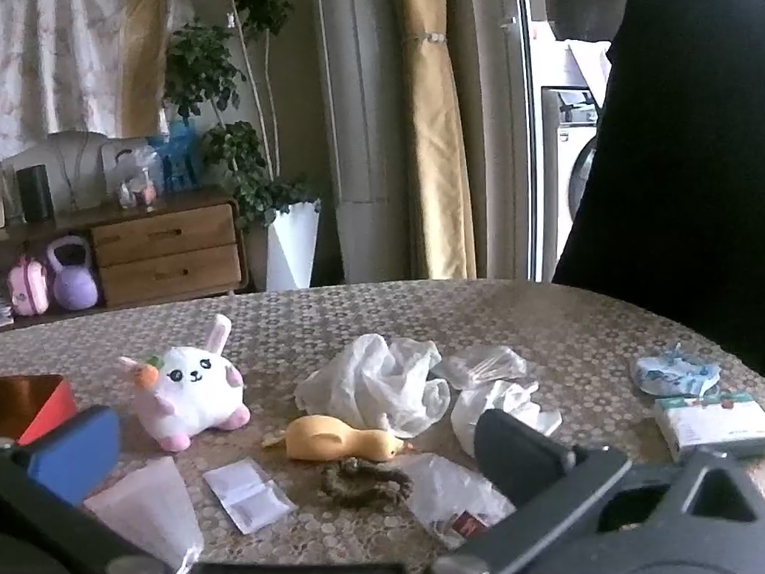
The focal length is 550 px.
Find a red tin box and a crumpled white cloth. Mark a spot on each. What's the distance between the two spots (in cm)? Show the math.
Red tin box: pixel (17, 404), depth: about 57.3 cm
Crumpled white cloth: pixel (372, 382), depth: about 53.3 cm
Difference across the image: about 40.4 cm
Depth difference = 57.3 - 53.3 = 4.0 cm
Total distance = sqrt(difference across the image^2 + depth difference^2) = sqrt(40.4^2 + 4.0^2) = 40.6 cm
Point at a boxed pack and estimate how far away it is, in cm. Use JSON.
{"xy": [716, 427], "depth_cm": 38.5}
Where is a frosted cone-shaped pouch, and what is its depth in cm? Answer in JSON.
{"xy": [150, 508], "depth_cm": 40.8}
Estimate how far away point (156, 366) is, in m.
0.51
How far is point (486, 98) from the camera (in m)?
1.69
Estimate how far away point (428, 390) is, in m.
0.54
